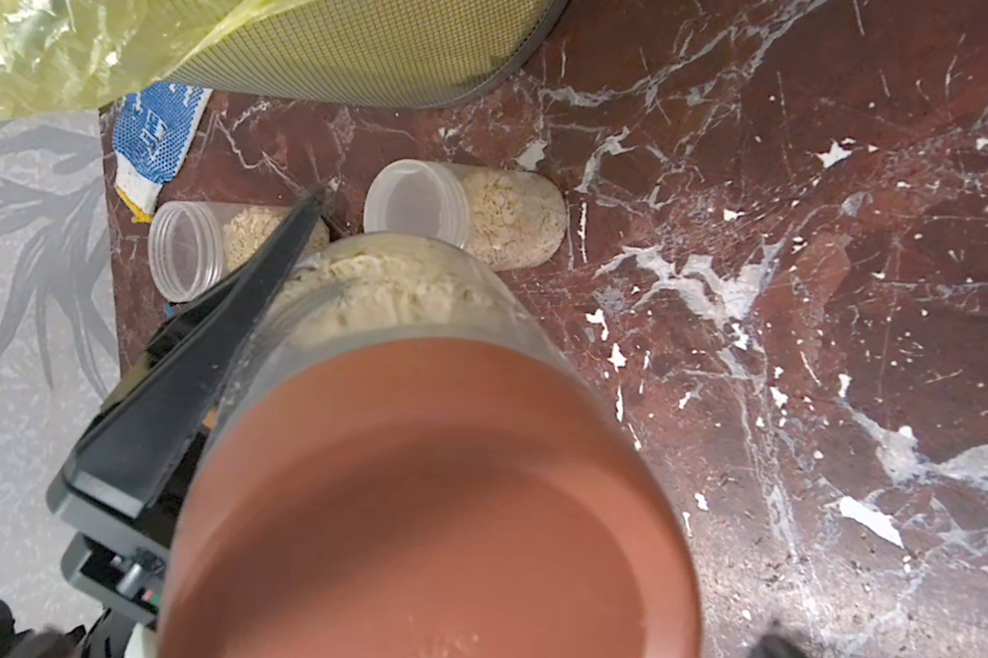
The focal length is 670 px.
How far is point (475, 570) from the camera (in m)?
0.093
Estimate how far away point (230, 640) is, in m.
0.091
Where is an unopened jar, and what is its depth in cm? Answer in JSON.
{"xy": [497, 212], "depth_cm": 35.8}
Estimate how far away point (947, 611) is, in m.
0.294
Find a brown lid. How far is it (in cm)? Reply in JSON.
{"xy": [431, 601], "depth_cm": 9.4}
